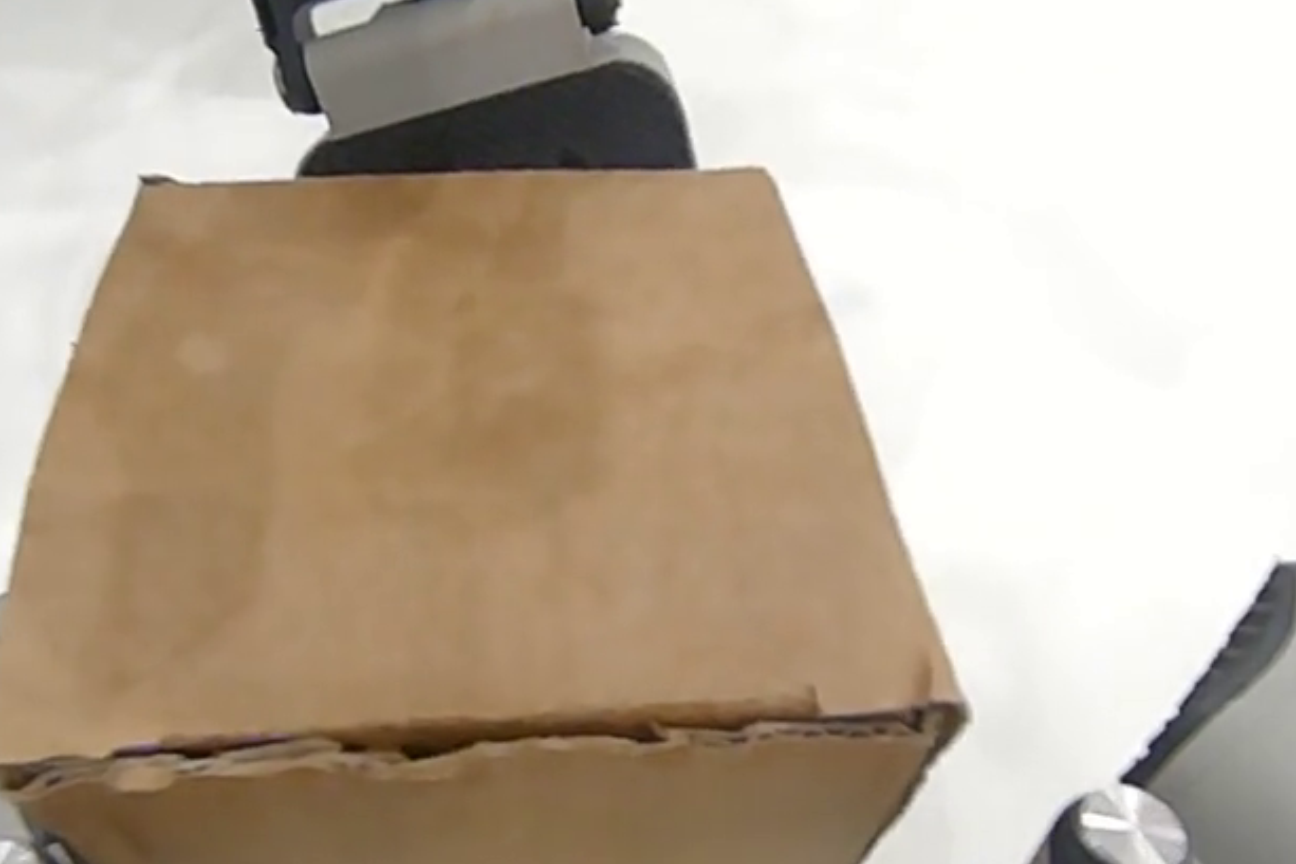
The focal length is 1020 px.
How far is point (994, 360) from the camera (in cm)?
21.9
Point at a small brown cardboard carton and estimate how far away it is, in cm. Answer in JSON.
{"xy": [466, 615], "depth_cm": 8.6}
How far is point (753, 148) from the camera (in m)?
0.261
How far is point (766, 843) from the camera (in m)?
0.104
